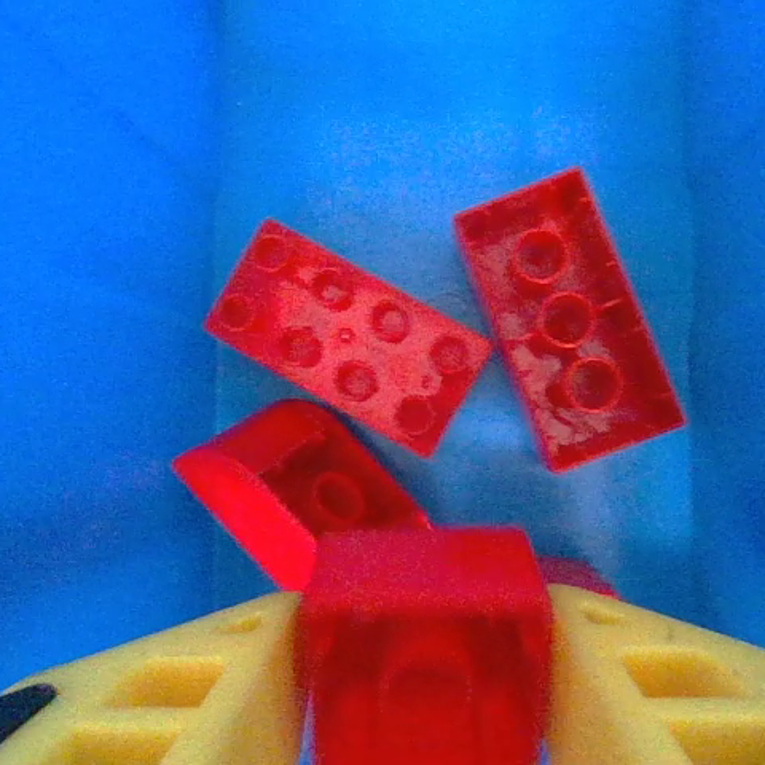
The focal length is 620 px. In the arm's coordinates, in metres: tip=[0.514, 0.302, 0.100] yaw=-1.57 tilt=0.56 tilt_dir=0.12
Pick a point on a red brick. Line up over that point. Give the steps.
Red brick: at (423, 638)
Spot straight below the gripper: (423, 618)
Gap right in the picture ≈ 0.001 m
Gap up in the picture ≈ 0.001 m
Picture right, in the arm's axes = (cos(yaw), sin(yaw)) = (cos(-1.57), sin(-1.57)) = (0.001, -1.000)
Picture up, in the arm's axes = (-sin(yaw), cos(yaw)) = (1.000, 0.001)
Move = gap right × picture right + gap up × picture up = 0.001 × (0.001, -1.000) + 0.001 × (1.000, 0.001) = (0.001, -0.001) m
Target = tip + move = (0.514, 0.302) + (0.001, -0.001) = (0.515, 0.301) m
Distance to move = √(0.001² + (-0.001)²) = 0.001 m
Already lined up (within 0.02 m)? 0.001 < 0.02, so yes
